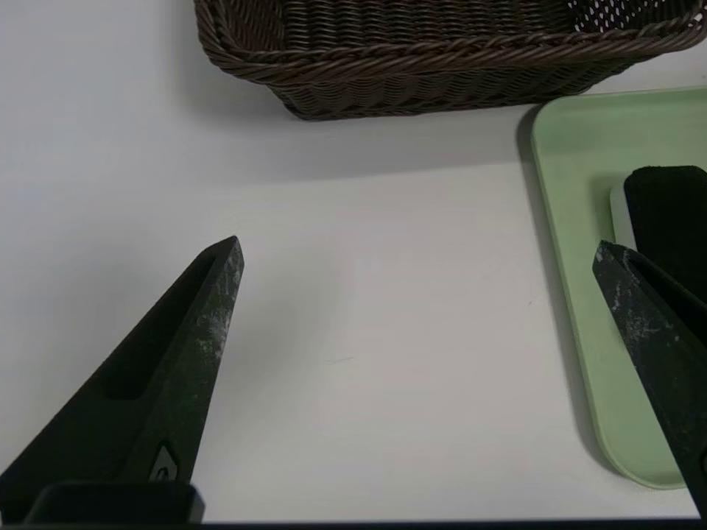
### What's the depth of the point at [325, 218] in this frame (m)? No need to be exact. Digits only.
0.33

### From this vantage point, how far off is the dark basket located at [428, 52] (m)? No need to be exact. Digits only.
0.26

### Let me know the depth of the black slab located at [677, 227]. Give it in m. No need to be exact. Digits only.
0.29

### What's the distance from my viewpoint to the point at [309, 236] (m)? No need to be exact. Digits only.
0.33

